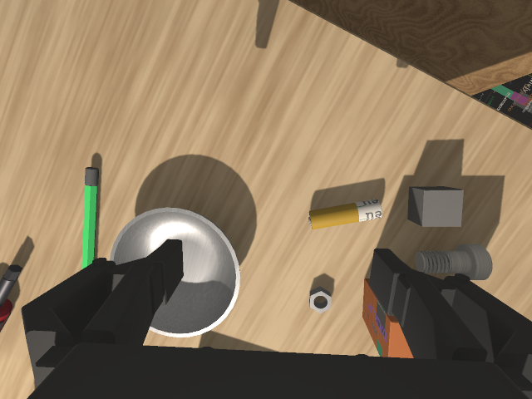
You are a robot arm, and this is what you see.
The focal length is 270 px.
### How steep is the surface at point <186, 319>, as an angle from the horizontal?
56°

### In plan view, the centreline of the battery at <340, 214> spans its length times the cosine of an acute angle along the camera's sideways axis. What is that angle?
11°

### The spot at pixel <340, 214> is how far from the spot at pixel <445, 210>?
0.066 metres

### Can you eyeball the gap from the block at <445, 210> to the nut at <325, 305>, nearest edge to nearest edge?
0.082 metres

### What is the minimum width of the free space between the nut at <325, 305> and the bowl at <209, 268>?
0.056 metres

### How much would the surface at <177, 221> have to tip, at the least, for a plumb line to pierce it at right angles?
40°

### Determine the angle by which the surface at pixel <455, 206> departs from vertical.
90°

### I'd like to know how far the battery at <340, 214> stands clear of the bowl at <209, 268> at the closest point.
0.058 metres

